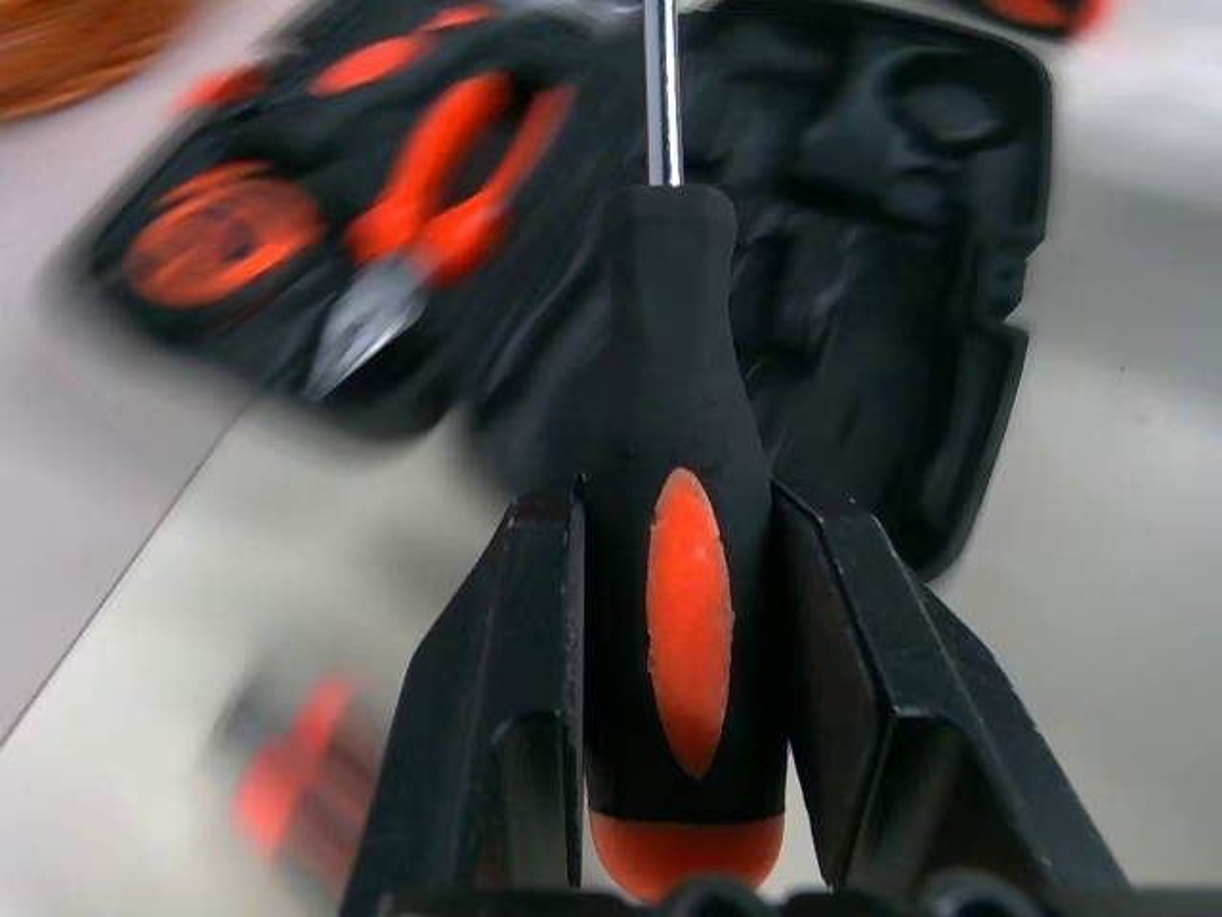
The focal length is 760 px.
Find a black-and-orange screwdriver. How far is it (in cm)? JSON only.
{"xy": [673, 556], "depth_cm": 7.5}
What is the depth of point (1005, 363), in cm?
20.9
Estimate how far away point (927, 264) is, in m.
0.229
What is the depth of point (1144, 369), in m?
0.224
